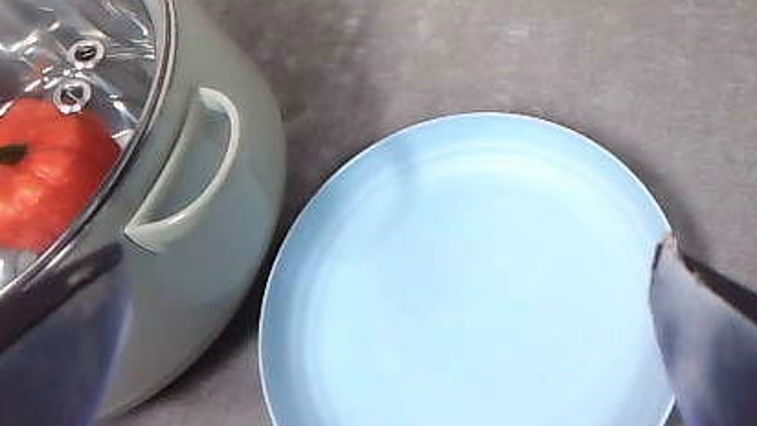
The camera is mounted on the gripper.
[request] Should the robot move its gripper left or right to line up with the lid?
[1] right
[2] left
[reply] 2
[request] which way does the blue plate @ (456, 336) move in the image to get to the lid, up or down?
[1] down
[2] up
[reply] 2
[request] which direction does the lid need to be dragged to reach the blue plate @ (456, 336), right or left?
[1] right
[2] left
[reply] 1
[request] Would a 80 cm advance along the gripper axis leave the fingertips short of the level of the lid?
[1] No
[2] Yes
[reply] 1
